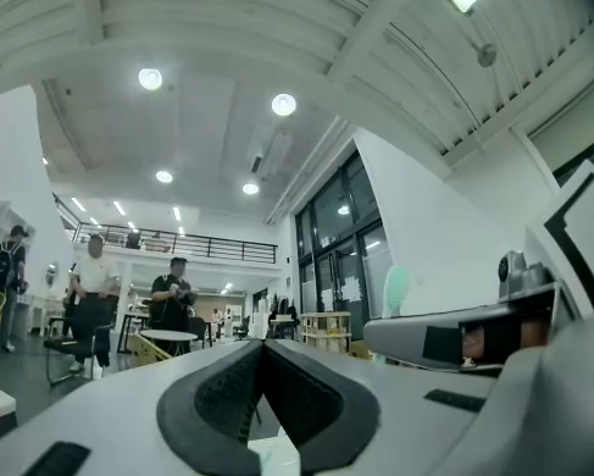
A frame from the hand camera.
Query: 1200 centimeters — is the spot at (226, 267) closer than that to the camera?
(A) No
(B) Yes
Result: (B)
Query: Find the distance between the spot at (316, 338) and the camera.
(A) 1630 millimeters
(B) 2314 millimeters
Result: (B)
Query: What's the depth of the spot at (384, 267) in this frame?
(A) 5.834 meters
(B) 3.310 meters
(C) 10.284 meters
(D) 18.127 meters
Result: (B)
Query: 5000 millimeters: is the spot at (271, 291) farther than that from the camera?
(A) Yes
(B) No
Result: (A)
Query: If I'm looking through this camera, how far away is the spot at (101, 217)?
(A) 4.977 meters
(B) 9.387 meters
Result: (A)
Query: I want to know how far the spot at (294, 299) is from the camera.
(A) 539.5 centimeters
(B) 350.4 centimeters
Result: (A)
